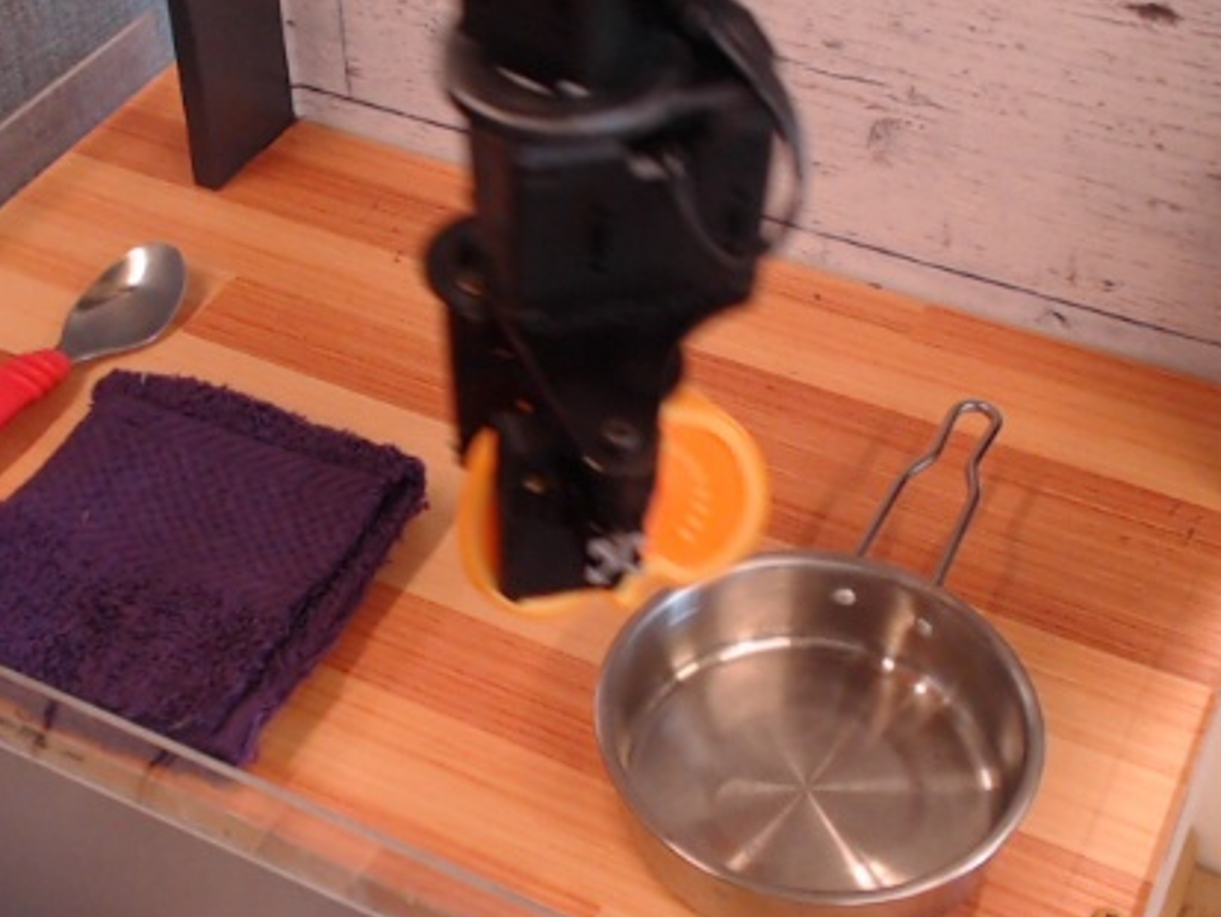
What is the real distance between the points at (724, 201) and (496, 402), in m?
0.09
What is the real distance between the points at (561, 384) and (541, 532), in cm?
4.7
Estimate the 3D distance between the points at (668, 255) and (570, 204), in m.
0.02
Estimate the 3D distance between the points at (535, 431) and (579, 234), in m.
0.04
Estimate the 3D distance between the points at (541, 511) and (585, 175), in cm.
6.3
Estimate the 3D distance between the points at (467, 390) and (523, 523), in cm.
5.4
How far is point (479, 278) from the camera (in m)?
0.33
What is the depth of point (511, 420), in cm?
32.1
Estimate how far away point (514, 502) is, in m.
0.33
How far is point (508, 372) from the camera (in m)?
0.37
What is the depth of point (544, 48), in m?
0.28
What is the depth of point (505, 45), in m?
0.29
